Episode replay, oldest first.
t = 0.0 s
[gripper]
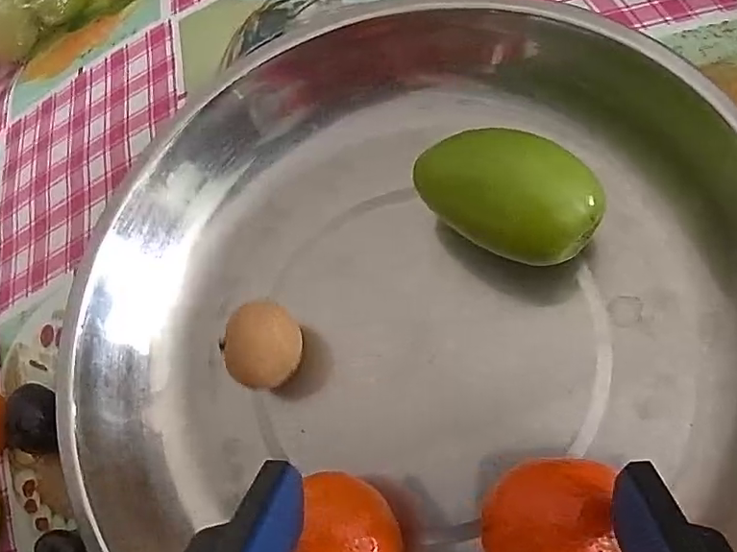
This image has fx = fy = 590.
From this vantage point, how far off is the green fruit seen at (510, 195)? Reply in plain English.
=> It's 15.6 cm away.
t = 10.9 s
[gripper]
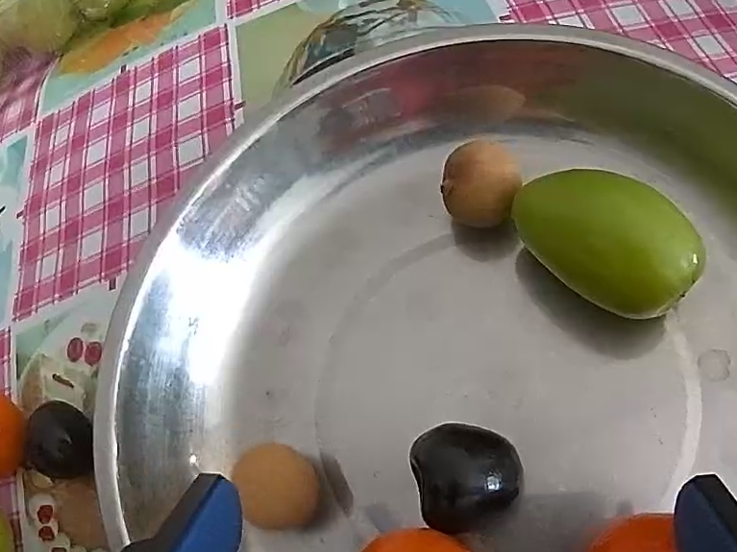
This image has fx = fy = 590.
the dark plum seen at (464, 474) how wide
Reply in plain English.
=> 2.7 cm wide.
